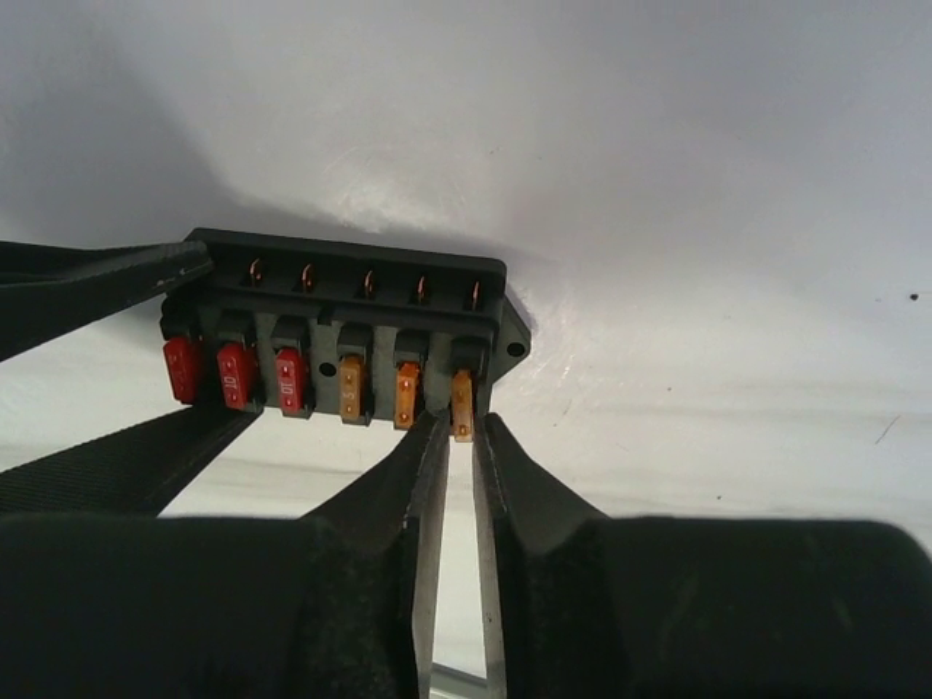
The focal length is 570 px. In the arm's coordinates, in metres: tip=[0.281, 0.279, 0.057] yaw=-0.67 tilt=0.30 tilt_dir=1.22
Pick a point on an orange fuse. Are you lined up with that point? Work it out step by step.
Orange fuse: at (462, 402)
Spot straight below the gripper: (451, 410)
Offset right in the picture: about 0.003 m
Offset up in the picture: about 0.002 m
Picture right, in the arm's axes = (cos(yaw), sin(yaw)) = (cos(-0.67), sin(-0.67)) = (0.784, -0.621)
Picture up, in the arm's axes = (-sin(yaw), cos(yaw)) = (0.621, 0.784)
Move = offset right * picture right + offset up * picture up = 0.003 * (0.784, -0.621) + 0.002 * (0.621, 0.784) = (0.004, 0.000) m
Goal = tip + move = (0.281, 0.279) + (0.004, 0.000) = (0.285, 0.279) m
Length of the move = sqrt(0.004^2 + 0.000^2) = 0.004 m
Lined up (within 0.02 m)? 0.004 < 0.02, so yes
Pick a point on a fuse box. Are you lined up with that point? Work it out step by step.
Fuse box: at (342, 291)
Spot straight below the gripper: (451, 410)
Offset right in the picture: about -0.031 m
Offset up in the picture: about 0.026 m
Picture right, in the arm's axes = (cos(yaw), sin(yaw)) = (cos(-0.67), sin(-0.67)) = (0.784, -0.621)
Picture up, in the arm's axes = (-sin(yaw), cos(yaw)) = (0.621, 0.784)
Move = offset right * picture right + offset up * picture up = -0.031 * (0.784, -0.621) + 0.026 * (0.621, 0.784) = (-0.008, 0.040) m
Goal = tip + move = (0.281, 0.279) + (-0.008, 0.040) = (0.273, 0.319) m
Length of the move = sqrt((-0.008)^2 + 0.040^2) = 0.041 m
Lined up (within 0.02 m)? 0.041 >= 0.02, so no
